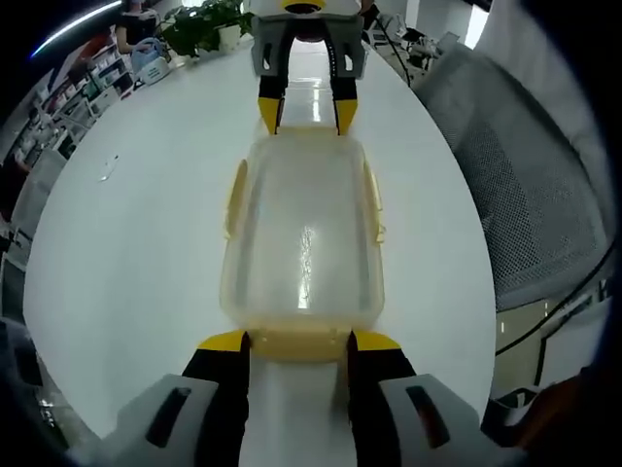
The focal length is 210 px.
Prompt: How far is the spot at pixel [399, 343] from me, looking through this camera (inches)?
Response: Roughly 5 in.

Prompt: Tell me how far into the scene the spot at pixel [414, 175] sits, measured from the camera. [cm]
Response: Roughly 21 cm.

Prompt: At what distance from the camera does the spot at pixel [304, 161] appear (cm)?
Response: Roughly 17 cm.

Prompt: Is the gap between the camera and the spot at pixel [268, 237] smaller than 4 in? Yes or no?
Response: No.

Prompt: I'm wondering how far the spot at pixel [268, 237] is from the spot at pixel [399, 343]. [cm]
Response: Roughly 13 cm.

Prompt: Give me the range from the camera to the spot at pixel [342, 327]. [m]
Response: Roughly 0.11 m.

